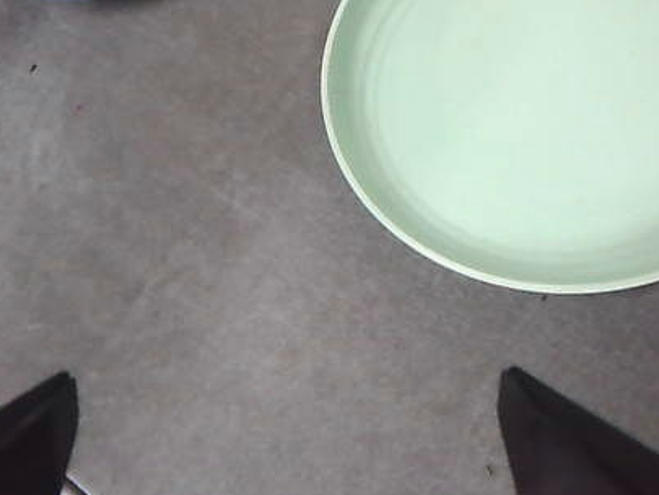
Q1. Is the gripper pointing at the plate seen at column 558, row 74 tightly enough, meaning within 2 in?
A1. No.

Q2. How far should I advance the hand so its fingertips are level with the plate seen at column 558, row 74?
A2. 8.8 in or so.

